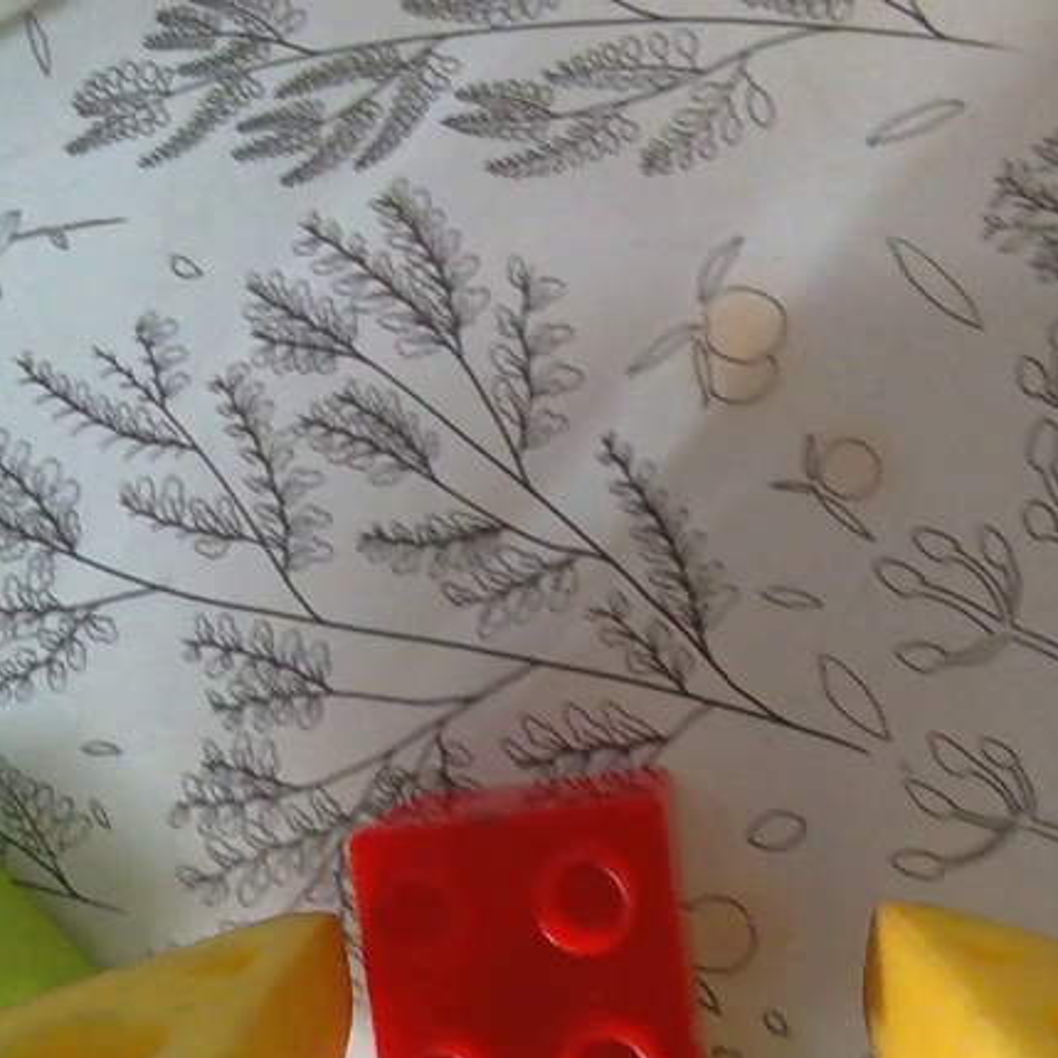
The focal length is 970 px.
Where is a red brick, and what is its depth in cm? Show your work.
Location: (524, 977)
Edge pixels: (374, 1016), (694, 973)
Size in the image = sqrt((694 - 374)^2 + (1016 - 973)^2) = 323 px
Actual size: about 3.1 cm
Depth = focal length * actual size / size in the image = 970 * 3.1 / 323 = 9.3 cm
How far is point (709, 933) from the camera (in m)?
0.11
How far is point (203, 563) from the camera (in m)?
0.12
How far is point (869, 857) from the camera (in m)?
0.11
